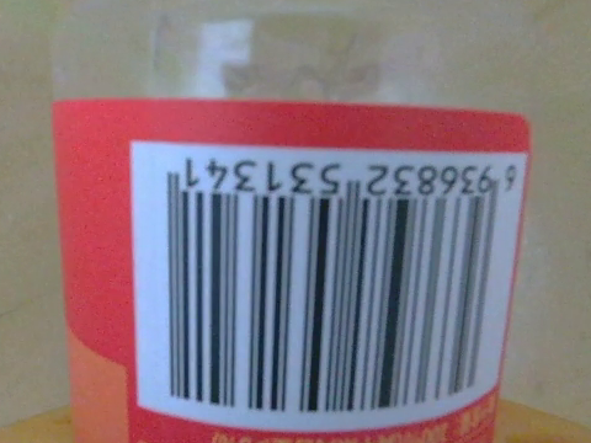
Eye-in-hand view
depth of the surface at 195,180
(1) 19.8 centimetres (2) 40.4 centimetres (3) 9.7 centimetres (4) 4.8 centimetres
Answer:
4
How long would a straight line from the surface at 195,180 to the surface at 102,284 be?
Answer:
1.7 centimetres
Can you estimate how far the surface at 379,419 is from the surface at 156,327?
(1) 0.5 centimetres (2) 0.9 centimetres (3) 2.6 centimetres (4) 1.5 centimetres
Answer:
3
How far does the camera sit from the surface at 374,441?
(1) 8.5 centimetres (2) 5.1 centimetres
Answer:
2
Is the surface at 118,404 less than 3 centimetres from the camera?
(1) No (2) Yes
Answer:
1
